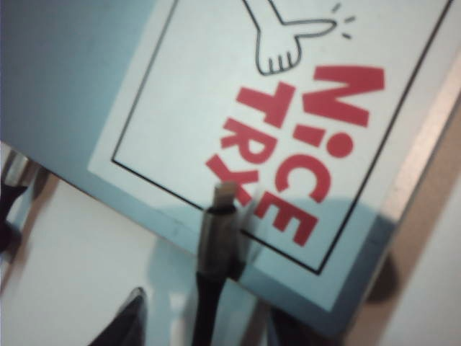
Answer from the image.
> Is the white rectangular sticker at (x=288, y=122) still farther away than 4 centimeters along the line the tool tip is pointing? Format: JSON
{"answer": false}
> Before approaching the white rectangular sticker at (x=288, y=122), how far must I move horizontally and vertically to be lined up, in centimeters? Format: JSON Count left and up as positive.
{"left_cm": -2.3, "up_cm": 4.8}
